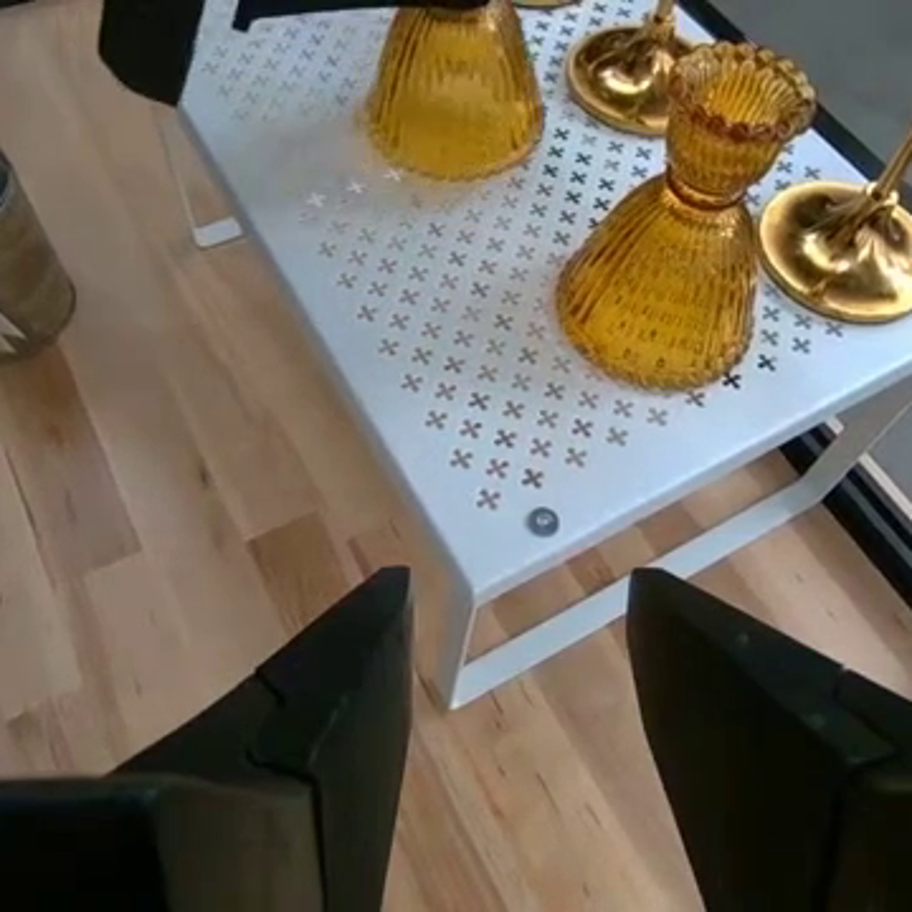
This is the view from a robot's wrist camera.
Input: In which direction, right or left, would the gold candlestick at column 849, row 252 travel across the frame if it were brought toward the middle?
Output: left
Input: In the unaltered camera image, is the gold candlestick at column 849, row 252 to the right or left of the gripper?
Output: right
